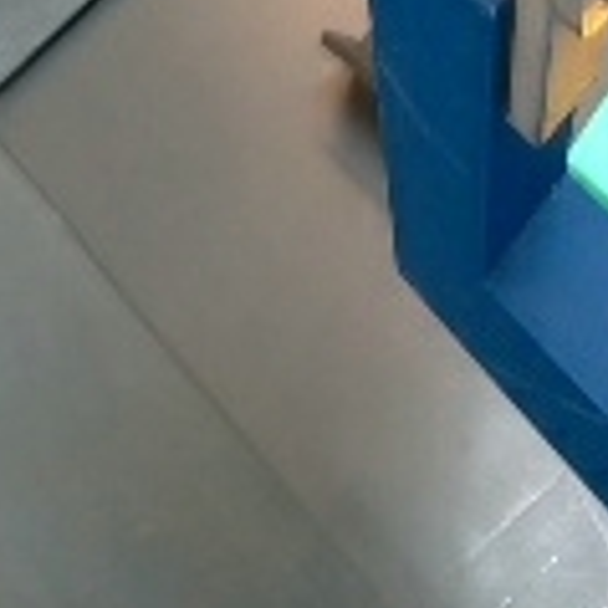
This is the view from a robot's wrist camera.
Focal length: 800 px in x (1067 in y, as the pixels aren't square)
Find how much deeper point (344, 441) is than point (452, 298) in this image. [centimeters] 20.7
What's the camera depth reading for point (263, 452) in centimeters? 40.2
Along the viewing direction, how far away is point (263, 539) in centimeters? 35.8
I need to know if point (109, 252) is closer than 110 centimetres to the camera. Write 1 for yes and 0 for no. 1
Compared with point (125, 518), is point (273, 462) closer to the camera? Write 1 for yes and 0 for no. 0
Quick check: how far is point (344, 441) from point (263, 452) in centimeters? 4.0
